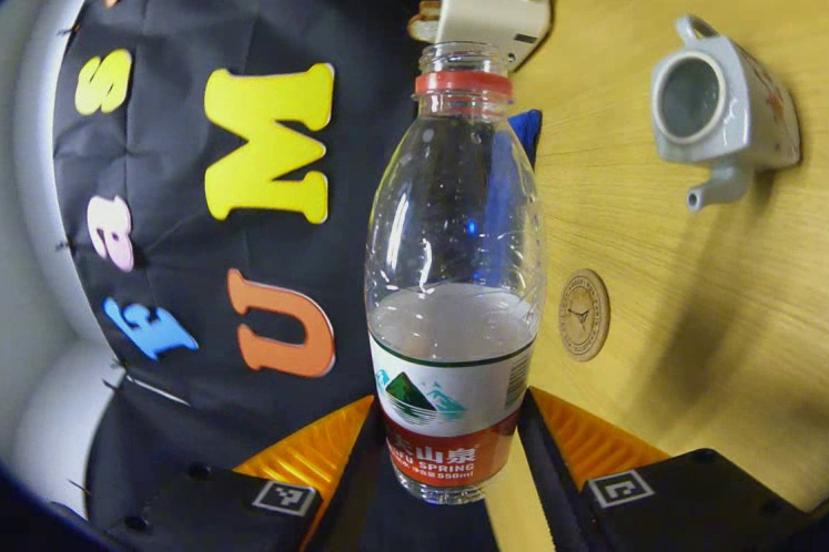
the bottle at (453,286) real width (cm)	5
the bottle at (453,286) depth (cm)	10
